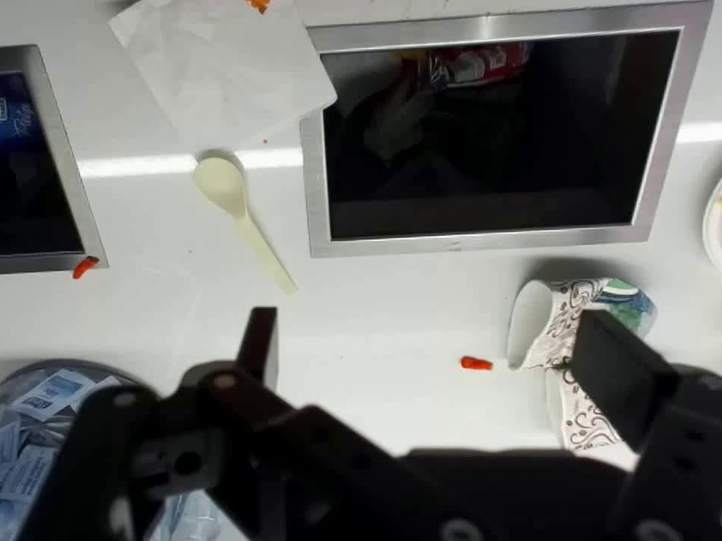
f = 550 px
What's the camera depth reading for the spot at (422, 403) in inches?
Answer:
23
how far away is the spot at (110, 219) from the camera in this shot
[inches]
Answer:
18
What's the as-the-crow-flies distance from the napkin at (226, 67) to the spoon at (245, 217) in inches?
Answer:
5
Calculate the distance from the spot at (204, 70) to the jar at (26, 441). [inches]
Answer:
14
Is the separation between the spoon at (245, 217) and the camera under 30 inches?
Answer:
Yep
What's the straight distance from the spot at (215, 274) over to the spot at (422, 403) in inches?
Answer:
10
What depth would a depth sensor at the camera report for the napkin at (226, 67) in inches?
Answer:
15
